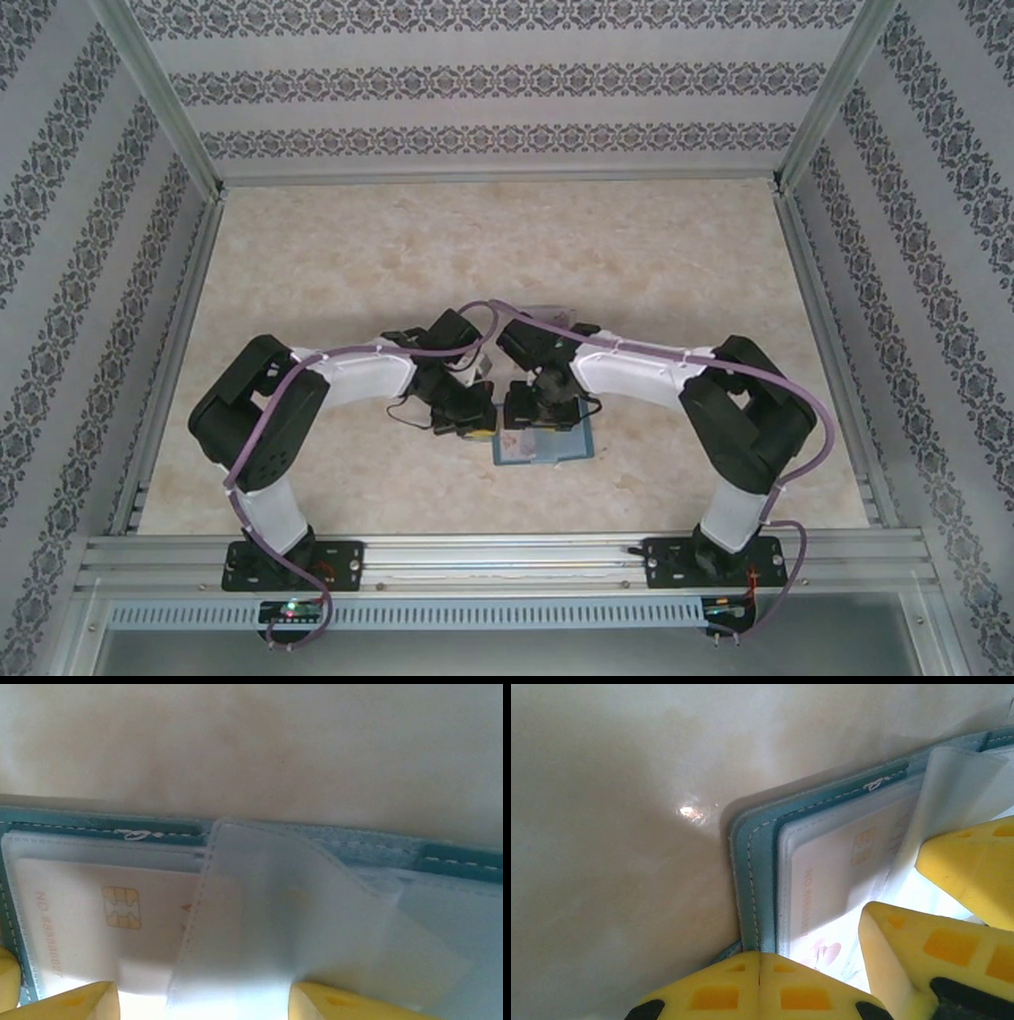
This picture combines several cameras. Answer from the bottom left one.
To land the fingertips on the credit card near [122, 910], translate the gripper 19 mm to the left, 23 mm up and 5 mm forward.
